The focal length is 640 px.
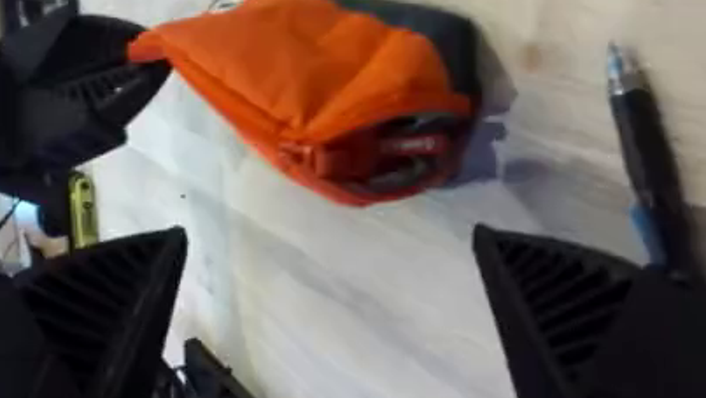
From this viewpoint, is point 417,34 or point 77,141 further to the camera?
point 77,141

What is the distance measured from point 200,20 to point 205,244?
10.88 inches

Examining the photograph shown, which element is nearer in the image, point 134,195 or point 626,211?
point 626,211

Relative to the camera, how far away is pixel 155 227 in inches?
25.50

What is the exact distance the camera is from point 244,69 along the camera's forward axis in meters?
0.272

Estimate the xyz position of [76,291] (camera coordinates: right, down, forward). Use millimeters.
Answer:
(-65, 22, 147)

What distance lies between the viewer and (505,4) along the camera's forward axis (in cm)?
26.2

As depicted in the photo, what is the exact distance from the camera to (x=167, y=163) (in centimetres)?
59.7

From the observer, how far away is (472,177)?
11.45 inches

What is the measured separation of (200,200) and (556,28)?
0.372m

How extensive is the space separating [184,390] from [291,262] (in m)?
0.263

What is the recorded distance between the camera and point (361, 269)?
37.1 centimetres

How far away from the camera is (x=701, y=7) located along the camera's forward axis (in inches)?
8.00

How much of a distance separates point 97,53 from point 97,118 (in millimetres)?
44

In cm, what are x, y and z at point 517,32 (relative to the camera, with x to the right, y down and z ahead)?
(6.6, -6.7, 26.0)

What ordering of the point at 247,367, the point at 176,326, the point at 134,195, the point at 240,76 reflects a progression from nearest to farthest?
the point at 240,76 < the point at 247,367 < the point at 176,326 < the point at 134,195

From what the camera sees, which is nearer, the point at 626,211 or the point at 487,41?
the point at 626,211

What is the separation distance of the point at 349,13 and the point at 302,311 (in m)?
0.215

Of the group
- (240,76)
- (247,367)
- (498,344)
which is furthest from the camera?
(247,367)

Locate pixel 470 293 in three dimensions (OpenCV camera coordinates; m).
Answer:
(0.054, 0.044, 0.303)

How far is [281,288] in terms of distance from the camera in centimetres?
45.1

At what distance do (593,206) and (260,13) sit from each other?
0.172m

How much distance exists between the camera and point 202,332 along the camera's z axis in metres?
0.587
